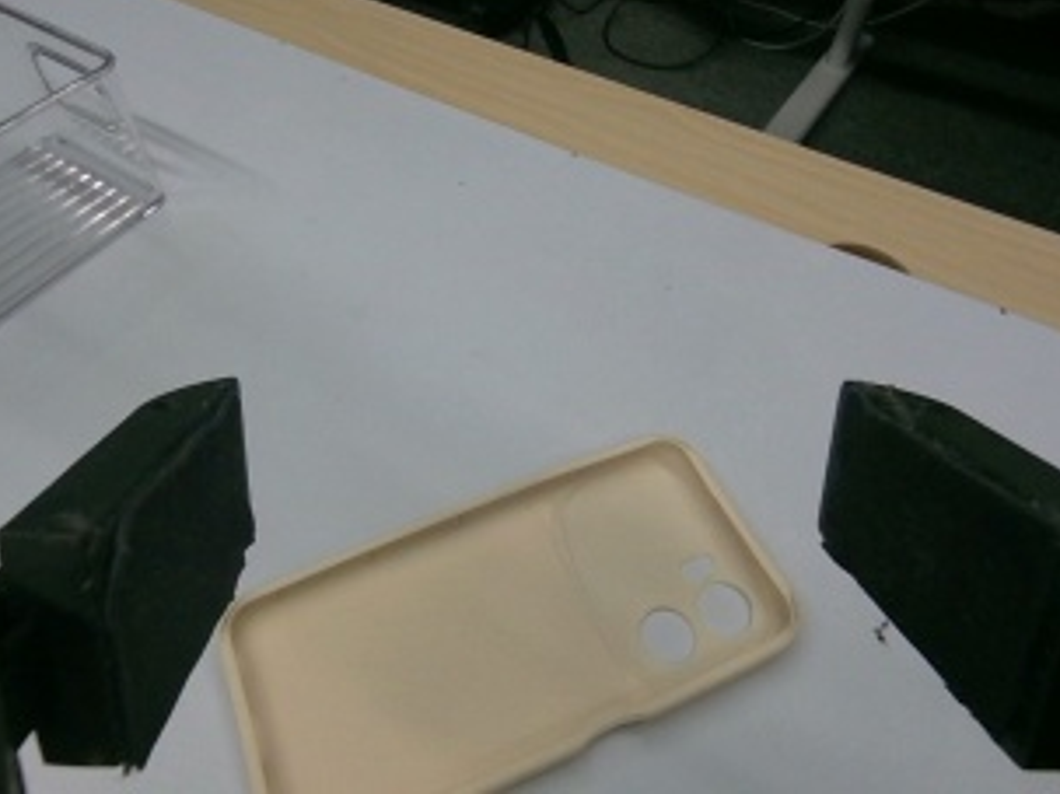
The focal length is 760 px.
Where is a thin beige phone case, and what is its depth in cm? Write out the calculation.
Pixel: (519, 627)
Opposite edges: (247, 746), (752, 540)
Span in pixels = sqrt((752 - 247)^2 + (746 - 540)^2) = 545 px
Actual span ≈ 16.9 cm
Depth = focal length * actual span / span in pixels = 760 * 16.9 / 545 = 23.6 cm
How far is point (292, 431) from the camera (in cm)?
28.6
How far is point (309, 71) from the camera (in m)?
0.432
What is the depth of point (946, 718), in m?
0.220
